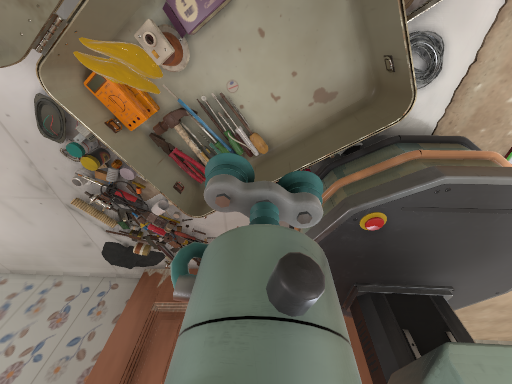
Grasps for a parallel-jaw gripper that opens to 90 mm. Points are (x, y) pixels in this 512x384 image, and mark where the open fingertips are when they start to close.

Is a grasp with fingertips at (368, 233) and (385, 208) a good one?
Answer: Yes

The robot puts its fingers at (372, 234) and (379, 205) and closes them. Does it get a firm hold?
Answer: Yes

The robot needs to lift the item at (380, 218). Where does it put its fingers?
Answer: [[371, 210], [372, 232]]

